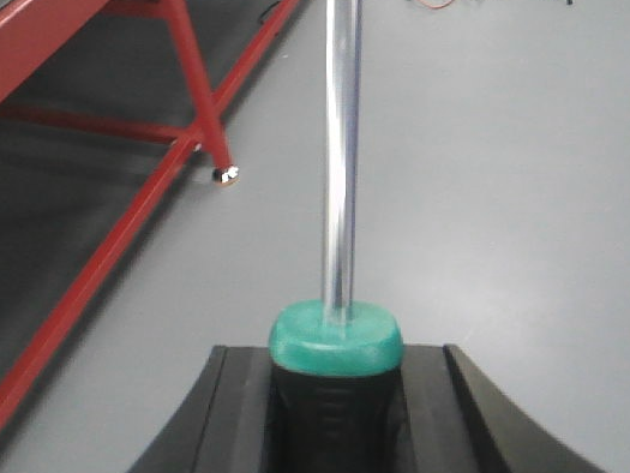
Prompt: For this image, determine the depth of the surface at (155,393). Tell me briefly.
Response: Approximately 1.40 m.

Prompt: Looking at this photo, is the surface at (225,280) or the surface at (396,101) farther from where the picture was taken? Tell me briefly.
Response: Probably the surface at (396,101).

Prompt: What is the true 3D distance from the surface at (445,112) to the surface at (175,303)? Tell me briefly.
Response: Somewhere around 1.06 m.

